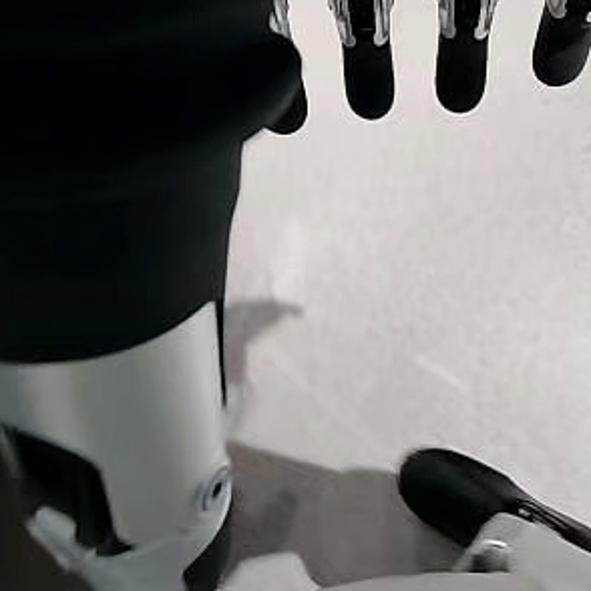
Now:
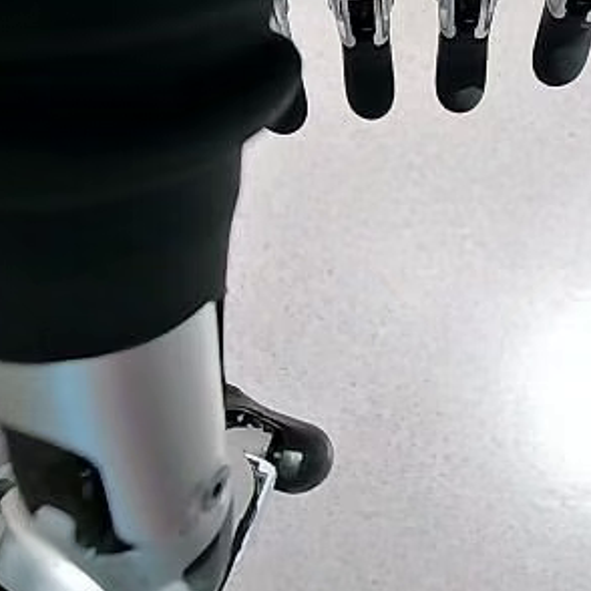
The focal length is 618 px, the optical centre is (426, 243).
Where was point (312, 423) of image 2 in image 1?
[578, 520]
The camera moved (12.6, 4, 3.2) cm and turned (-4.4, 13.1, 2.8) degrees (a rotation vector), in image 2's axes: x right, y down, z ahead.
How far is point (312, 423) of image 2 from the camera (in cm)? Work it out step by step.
In image 1: (578, 520)
Lens distortion: small
Corrected for the turn = (578, 520) rotated by (4.4, -13.1, -2.8) degrees = (443, 453)
Shift in x = 443 − 312 = 131 px
Pixels from centre = 443 − 426 = 17 px
Depth = (focal length × move right − pixels from centre × move ahead) ÷ shift = (618 × 12.6 − 17 × 3.2) ÷ 131 = (7786.8 − 54.4) ÷ 131 = 7732.4 ÷ 131 = 59.0 cm
